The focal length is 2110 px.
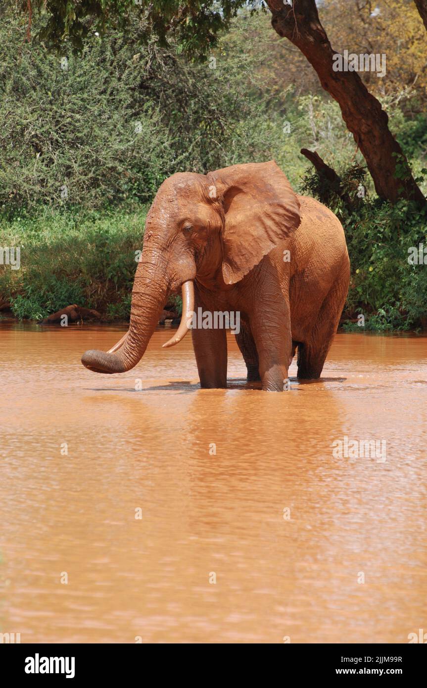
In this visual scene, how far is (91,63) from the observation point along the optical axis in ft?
164

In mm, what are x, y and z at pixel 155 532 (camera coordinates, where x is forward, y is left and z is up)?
(9111, 252, -812)

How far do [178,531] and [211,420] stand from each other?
5.90 metres

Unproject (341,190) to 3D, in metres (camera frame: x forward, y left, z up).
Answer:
(36.68, -2.22, 2.66)

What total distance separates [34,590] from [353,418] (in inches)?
314

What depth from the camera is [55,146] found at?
49.5 metres

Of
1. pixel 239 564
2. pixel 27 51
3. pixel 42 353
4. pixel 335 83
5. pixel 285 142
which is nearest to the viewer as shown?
pixel 239 564

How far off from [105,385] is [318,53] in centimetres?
1527

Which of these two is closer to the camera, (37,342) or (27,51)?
(37,342)

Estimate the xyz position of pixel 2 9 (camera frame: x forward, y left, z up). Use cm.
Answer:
(5295, 529, 837)

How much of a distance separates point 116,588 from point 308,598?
70cm

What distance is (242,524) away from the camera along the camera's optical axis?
30.9ft

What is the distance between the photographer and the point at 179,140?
2103 inches

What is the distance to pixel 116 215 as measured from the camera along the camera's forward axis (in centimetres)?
4653

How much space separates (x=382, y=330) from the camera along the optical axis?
33.8m

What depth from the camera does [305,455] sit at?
1262cm

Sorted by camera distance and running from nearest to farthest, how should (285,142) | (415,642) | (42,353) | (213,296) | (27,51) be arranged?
(415,642), (213,296), (42,353), (27,51), (285,142)

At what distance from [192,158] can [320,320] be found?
1322 inches

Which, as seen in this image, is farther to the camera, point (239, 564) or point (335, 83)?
point (335, 83)

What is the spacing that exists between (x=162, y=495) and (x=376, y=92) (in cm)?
6566

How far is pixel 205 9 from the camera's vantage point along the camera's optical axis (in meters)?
37.1

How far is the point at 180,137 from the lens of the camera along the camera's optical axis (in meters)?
53.8

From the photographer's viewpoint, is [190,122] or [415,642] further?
[190,122]
